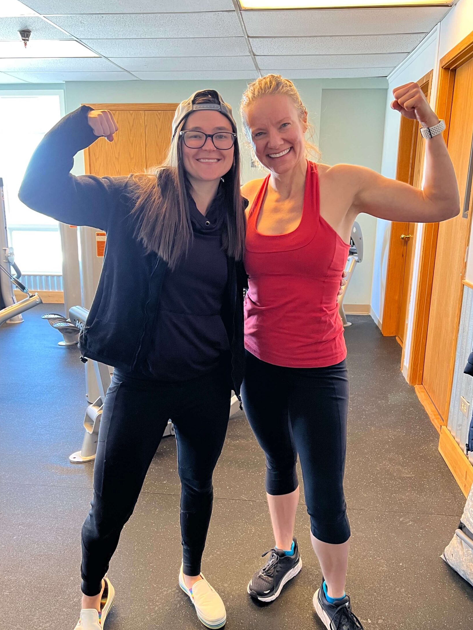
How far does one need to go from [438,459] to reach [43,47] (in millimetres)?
4069

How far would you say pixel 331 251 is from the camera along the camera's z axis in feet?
4.35

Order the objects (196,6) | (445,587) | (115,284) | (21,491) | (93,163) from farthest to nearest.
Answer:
1. (93,163)
2. (196,6)
3. (21,491)
4. (445,587)
5. (115,284)

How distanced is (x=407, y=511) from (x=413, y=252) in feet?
7.02

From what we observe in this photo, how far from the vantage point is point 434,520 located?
7.00ft

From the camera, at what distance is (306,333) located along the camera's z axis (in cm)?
137

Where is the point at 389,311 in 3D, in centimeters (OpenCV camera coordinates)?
(144, -3, 498)

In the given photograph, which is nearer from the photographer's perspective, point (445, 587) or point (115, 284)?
point (115, 284)

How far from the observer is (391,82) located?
5.01 meters

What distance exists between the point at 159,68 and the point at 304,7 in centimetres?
206

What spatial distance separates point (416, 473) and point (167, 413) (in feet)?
5.39

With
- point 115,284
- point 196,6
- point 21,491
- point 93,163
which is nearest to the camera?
point 115,284

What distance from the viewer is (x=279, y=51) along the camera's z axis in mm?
4136

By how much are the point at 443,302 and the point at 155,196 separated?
232cm

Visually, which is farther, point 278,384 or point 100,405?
point 100,405

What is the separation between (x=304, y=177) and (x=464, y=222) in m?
1.66

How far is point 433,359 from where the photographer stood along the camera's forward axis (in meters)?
3.29

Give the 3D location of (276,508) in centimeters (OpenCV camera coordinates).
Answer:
(13, 63, 170)

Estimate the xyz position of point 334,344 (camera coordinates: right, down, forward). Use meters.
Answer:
(0.26, 0.08, 1.41)

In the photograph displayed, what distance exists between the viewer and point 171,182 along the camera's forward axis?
4.15ft

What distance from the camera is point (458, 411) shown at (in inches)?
99.5

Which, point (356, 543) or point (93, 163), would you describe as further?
point (93, 163)

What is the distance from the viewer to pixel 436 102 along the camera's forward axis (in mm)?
3176
